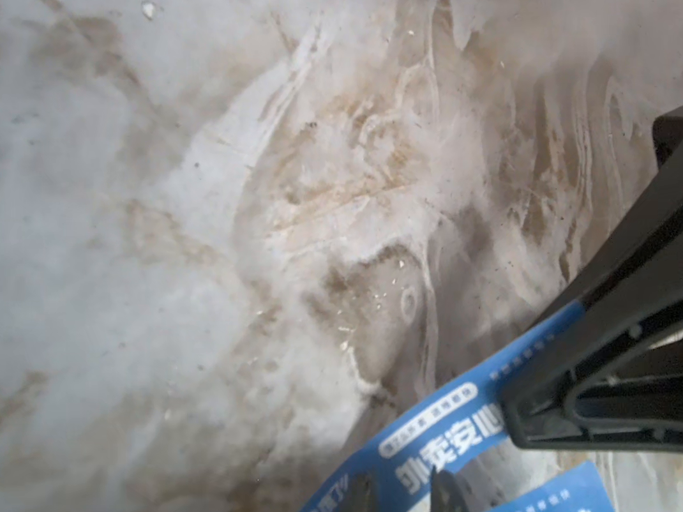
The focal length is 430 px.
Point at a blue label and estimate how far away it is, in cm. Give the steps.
Position in the image: (449, 429)
Endpoints: (419, 403), (468, 461)
Size in the image = √((468 - 419)² + (461 - 403)²) = 76 px
Actual size ≈ 1.6 cm
Depth = focal length × actual size / size in the image = 430 × 1.6 / 76 = 9.1 cm
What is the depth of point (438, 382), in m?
0.114
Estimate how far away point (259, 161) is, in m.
0.104
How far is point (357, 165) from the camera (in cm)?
11.8
